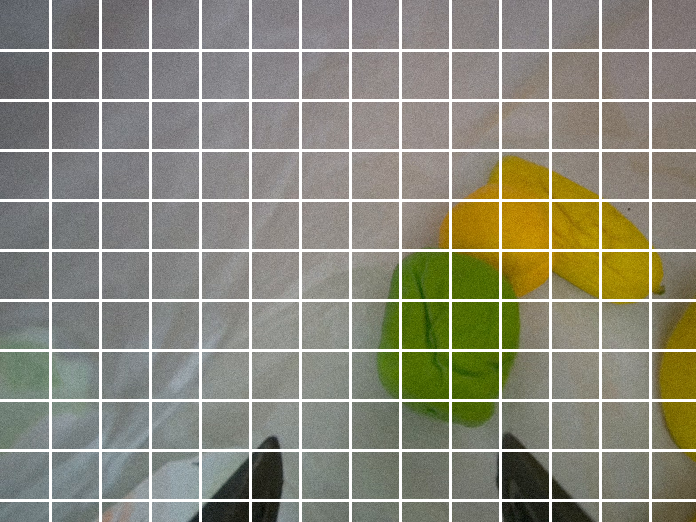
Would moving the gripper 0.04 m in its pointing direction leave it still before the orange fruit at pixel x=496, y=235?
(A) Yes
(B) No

(A) Yes

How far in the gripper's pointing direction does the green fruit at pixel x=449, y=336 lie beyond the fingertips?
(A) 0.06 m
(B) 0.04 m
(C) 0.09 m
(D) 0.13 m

(B) 0.04 m

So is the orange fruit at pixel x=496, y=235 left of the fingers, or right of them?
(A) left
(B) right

(B) right

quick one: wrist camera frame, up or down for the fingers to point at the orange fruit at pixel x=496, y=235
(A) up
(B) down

(A) up

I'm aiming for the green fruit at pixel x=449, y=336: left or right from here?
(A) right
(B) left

(A) right

